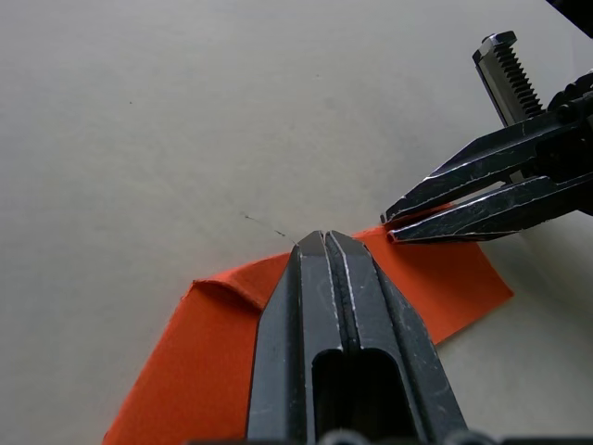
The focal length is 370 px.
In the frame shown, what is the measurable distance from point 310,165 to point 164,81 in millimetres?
68

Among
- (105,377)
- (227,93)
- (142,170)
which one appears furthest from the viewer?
(227,93)

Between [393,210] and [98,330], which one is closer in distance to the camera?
[98,330]

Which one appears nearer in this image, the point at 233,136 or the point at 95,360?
the point at 95,360

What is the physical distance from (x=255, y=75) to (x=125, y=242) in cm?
10.2

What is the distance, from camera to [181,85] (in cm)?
14.8

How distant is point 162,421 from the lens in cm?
8.0

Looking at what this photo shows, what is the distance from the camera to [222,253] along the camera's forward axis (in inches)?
4.64

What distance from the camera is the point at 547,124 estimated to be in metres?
0.13

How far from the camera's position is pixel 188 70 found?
0.15 m

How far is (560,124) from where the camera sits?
12.8 cm

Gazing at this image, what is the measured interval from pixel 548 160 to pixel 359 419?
0.12 m

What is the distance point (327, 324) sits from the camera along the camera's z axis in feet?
0.20

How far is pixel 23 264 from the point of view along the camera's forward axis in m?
0.09

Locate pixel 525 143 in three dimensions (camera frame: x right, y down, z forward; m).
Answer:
(0.082, -0.027, 0.128)

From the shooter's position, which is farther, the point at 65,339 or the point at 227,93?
the point at 227,93

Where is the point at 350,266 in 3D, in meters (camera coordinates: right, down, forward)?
(0.011, 0.009, 0.074)

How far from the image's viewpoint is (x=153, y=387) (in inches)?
3.32

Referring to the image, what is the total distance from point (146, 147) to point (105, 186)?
2.1 centimetres

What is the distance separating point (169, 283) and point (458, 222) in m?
0.10

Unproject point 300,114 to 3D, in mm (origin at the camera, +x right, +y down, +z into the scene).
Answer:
(2, -49, 170)

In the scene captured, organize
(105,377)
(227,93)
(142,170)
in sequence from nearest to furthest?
(105,377) < (142,170) < (227,93)

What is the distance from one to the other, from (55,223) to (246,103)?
0.09 m
